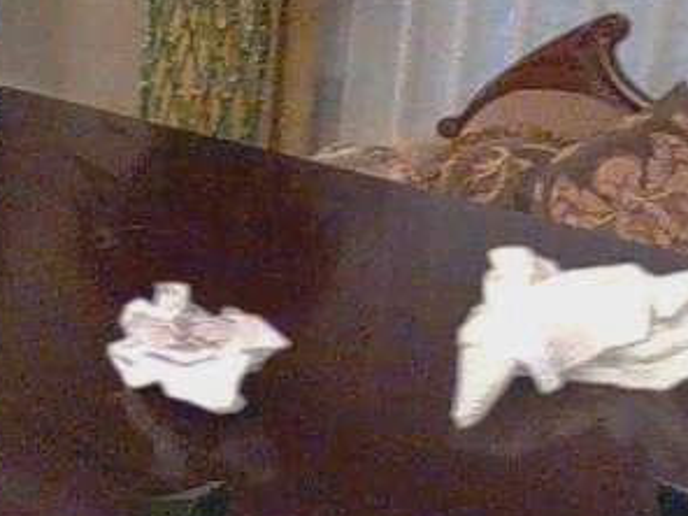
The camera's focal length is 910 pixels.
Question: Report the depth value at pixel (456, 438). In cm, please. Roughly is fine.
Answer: 30 cm

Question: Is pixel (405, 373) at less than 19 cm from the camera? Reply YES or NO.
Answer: NO

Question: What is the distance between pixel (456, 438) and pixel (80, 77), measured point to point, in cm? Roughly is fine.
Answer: 289 cm

